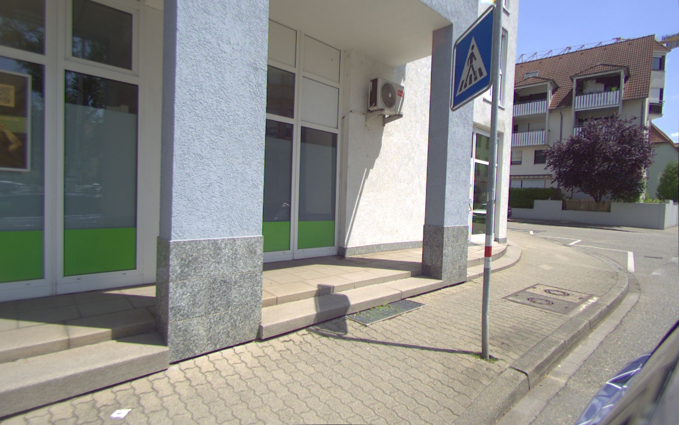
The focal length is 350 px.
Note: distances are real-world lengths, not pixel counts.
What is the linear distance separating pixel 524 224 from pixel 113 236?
905 inches

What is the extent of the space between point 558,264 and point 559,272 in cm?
132

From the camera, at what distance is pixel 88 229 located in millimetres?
3652

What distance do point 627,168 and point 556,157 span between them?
434 centimetres

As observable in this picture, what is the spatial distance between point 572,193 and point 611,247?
20.9 meters

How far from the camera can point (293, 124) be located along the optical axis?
18.6ft

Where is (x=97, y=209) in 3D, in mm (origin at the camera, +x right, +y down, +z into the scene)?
(-2519, 10, 3722)

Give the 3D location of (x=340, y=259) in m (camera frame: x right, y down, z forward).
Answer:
(0.09, 0.84, 6.08)

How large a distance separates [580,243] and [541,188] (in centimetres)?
1671

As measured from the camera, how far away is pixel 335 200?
252 inches

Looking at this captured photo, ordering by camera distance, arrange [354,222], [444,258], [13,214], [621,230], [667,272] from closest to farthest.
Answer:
[13,214]
[444,258]
[354,222]
[667,272]
[621,230]

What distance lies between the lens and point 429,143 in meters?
5.61

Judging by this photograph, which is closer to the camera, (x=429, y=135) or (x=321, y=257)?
(x=429, y=135)

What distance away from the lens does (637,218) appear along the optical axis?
24.4m

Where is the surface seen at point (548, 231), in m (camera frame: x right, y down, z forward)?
(10.65, 1.11, 17.51)

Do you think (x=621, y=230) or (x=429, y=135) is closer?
(x=429, y=135)

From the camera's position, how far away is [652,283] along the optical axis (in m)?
6.75

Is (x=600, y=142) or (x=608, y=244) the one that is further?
(x=600, y=142)

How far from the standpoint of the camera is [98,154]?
3698 millimetres

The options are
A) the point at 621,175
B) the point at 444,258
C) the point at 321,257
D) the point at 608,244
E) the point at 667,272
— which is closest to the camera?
the point at 444,258

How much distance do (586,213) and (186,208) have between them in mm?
30967

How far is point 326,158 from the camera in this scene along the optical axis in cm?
626

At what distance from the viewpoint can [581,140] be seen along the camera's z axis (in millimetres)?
25445
